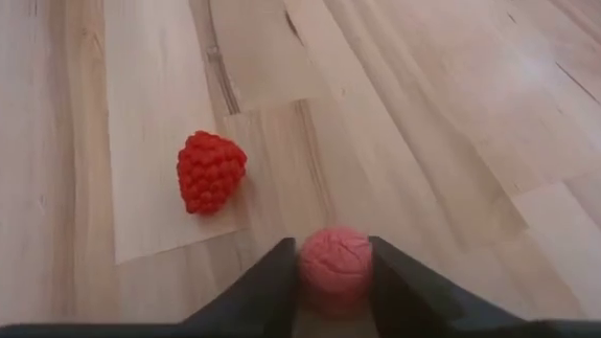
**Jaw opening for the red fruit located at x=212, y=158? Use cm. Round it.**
~2 cm

